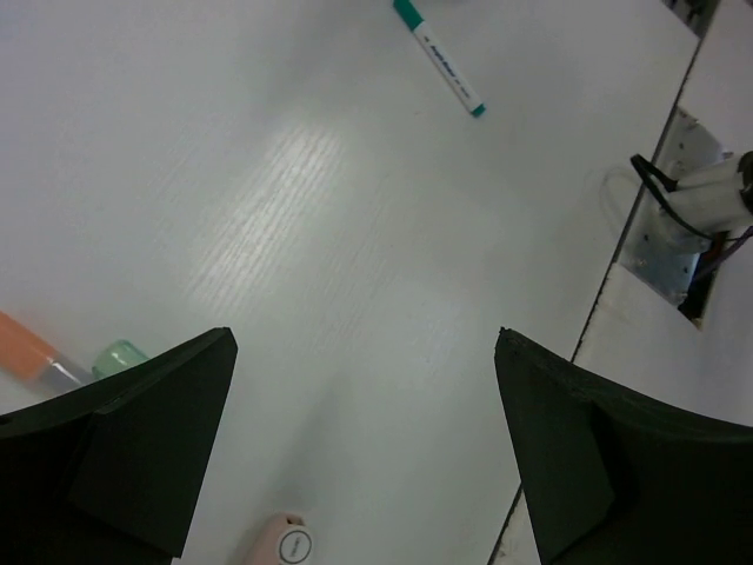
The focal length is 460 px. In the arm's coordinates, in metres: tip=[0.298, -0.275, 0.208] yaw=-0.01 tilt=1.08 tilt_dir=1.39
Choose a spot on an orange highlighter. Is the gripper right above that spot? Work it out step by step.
Orange highlighter: pixel (30, 358)
Spot straight below the gripper: (290, 355)
Offset right in the picture: about -0.155 m
Offset up in the picture: about -0.002 m
Picture right, in the arm's axes = (cos(yaw), sin(yaw)) = (cos(-0.01), sin(-0.01)) = (1.000, -0.010)
Picture up, in the arm's axes = (-sin(yaw), cos(yaw)) = (0.010, 1.000)
Move = offset right * picture right + offset up * picture up = -0.155 * (1.000, -0.010) + (-0.002) * (0.010, 1.000) = (-0.155, 0.000) m
Target = tip + move = (0.298, -0.275) + (-0.155, 0.000) = (0.143, -0.275) m
Length of the move = sqrt((-0.155)^2 + 0.000^2) = 0.155 m
Lined up (within 0.02 m)? 0.155 >= 0.02, so no
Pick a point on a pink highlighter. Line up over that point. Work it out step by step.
Pink highlighter: pixel (284, 542)
Spot straight below the gripper: (290, 355)
Offset right in the picture: about -0.004 m
Offset up in the picture: about -0.120 m
Picture right, in the arm's axes = (cos(yaw), sin(yaw)) = (cos(-0.01), sin(-0.01)) = (1.000, -0.010)
Picture up, in the arm's axes = (-sin(yaw), cos(yaw)) = (0.010, 1.000)
Move = offset right * picture right + offset up * picture up = -0.004 * (1.000, -0.010) + (-0.120) * (0.010, 1.000) = (-0.005, -0.120) m
Target = tip + move = (0.298, -0.275) + (-0.005, -0.120) = (0.293, -0.395) m
Length of the move = sqrt((-0.005)^2 + (-0.120)^2) = 0.120 m
Lined up already (within 0.02 m)? 0.120 >= 0.02, so no
